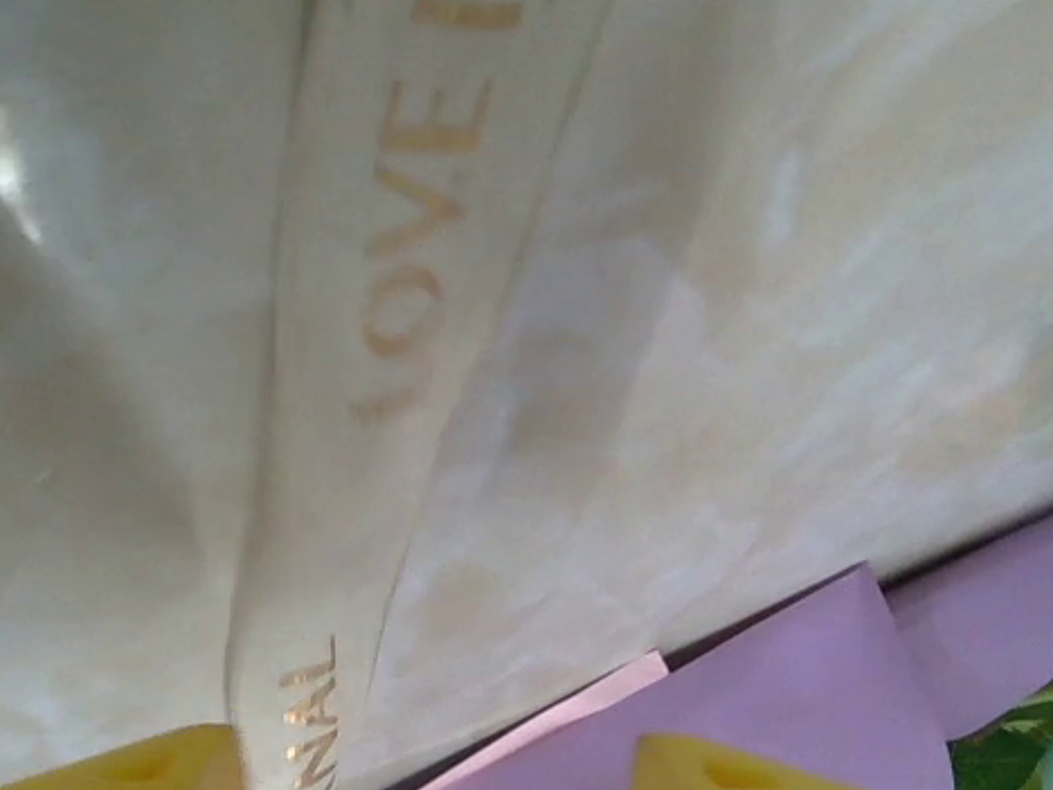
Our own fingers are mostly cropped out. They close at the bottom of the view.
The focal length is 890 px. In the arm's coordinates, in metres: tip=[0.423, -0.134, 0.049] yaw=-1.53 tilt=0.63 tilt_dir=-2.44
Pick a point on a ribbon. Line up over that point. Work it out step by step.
Ribbon: pixel (401, 307)
Spot straight below the gripper: (332, 533)
Offset right in the picture: about 0.011 m
Offset up in the picture: about 0.034 m
Picture right, in the arm's axes = (cos(yaw), sin(yaw)) = (cos(-1.53), sin(-1.53)) = (0.041, -0.999)
Picture up, in the arm's axes = (-sin(yaw), cos(yaw)) = (0.999, 0.041)
Move = offset right * picture right + offset up * picture up = 0.011 * (0.041, -0.999) + 0.034 * (0.999, 0.041) = (0.034, -0.010) m
Goal = tip + move = (0.423, -0.134) + (0.034, -0.010) = (0.457, -0.144) m
Distance to move = sqrt(0.034^2 + (-0.010)^2) = 0.035 m
Lined up before moving (within 0.02 m)? 0.035 >= 0.02, so no
